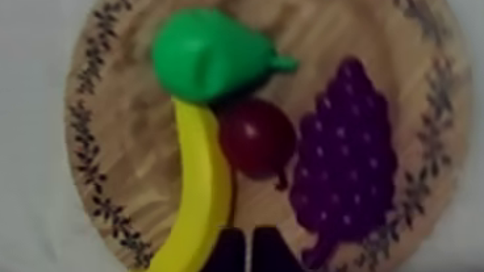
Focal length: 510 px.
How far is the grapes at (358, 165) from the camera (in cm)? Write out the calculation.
True span ≈ 6.3 cm
Edges: (296, 160), (395, 169)
Span in the image = sqrt((395 - 296)^2 + (169 - 160)^2) = 99 px
Distance from the camera = focal length * true span / span in the image = 510 * 6.3 / 99 = 32.5 cm
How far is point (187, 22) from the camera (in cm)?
33.7
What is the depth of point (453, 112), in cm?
31.7
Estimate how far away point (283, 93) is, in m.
0.37
